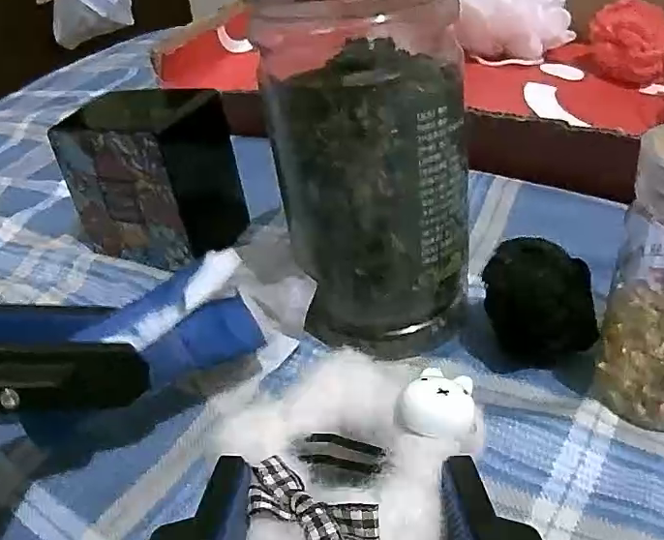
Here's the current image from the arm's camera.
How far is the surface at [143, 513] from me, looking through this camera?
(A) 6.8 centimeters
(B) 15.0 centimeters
B
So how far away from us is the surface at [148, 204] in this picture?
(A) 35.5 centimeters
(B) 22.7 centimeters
B
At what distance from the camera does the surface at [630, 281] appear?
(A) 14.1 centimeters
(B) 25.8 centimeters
A
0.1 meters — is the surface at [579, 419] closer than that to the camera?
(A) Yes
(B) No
B
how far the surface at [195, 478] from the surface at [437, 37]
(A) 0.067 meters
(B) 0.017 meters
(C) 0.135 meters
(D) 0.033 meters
C
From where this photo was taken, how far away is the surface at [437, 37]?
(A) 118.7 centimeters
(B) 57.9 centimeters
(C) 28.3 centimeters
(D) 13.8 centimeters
D
